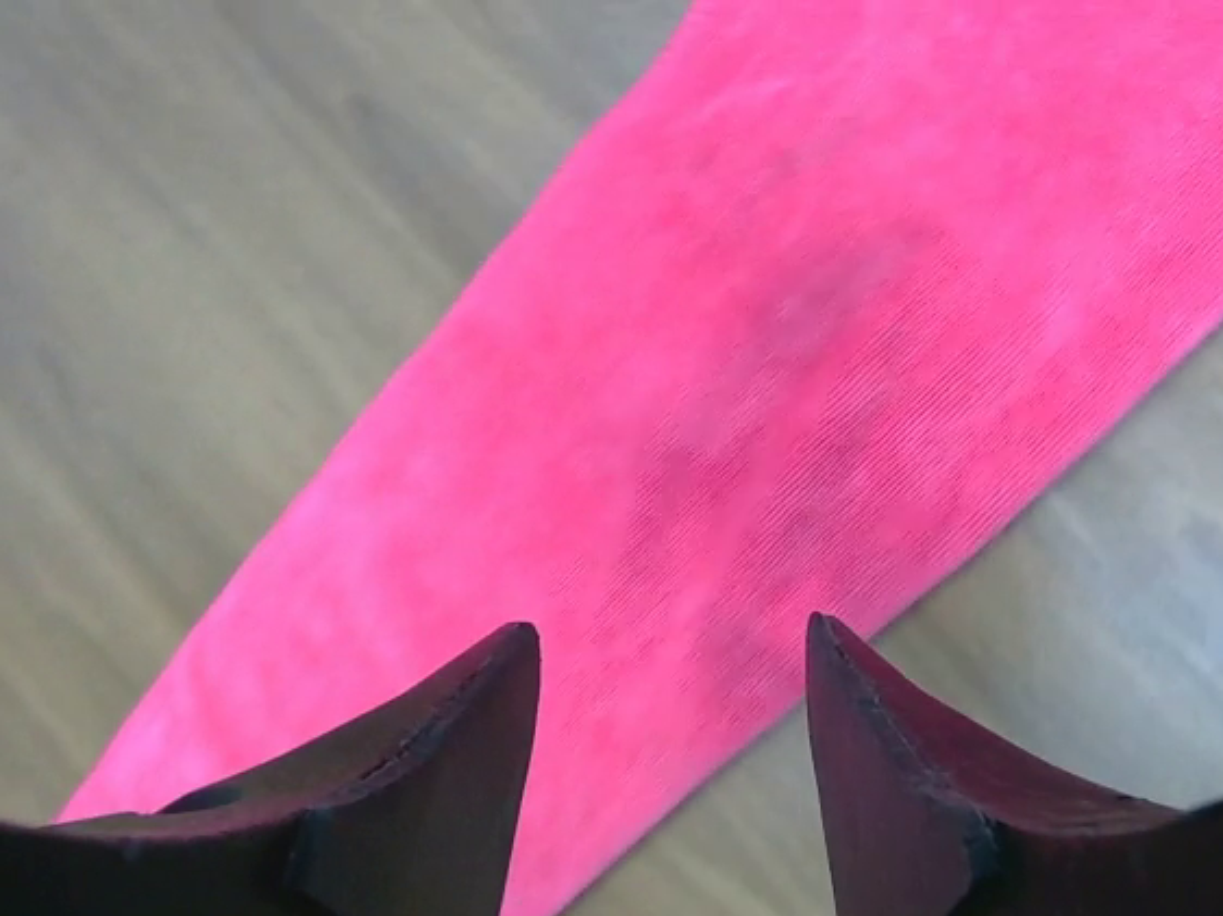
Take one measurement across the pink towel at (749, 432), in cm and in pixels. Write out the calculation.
True span ≈ 14.6 cm
Edge pixels: (534, 208), (911, 600)
Span in pixels = √((911 − 534)² + (600 − 208)²) = 544 px
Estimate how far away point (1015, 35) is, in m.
0.192
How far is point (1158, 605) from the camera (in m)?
0.199
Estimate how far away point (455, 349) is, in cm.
24.8
